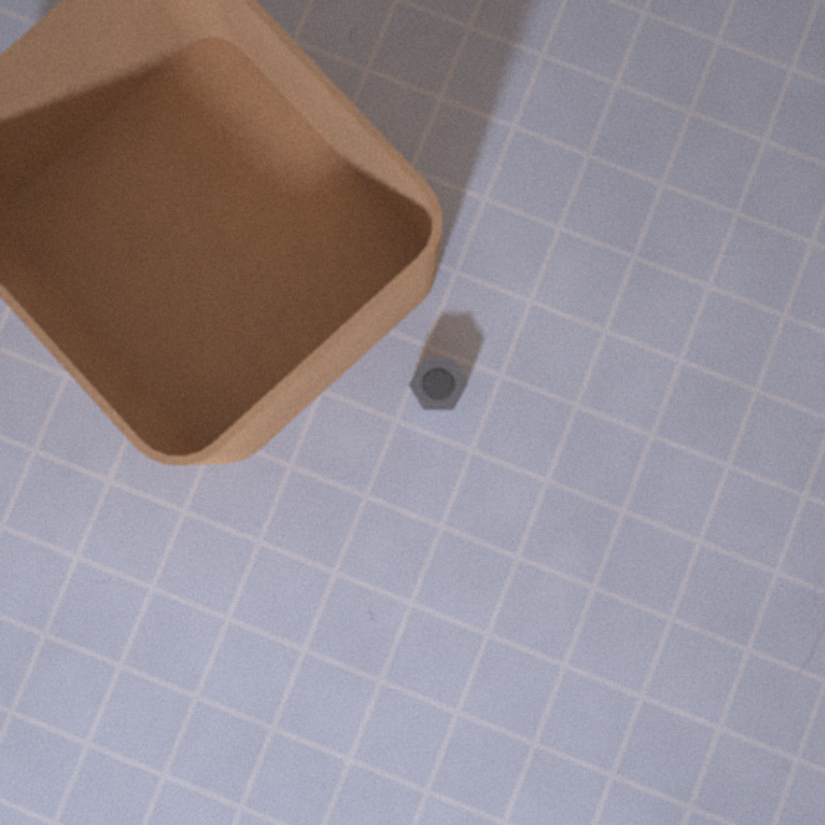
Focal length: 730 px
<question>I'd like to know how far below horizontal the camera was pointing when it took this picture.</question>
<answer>87 deg</answer>
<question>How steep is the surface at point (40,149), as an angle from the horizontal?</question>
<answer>90 deg</answer>
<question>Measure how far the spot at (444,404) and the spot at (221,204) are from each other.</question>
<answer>5 inches</answer>
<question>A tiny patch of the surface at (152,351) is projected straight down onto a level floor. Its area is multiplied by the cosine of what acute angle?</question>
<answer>0 deg</answer>
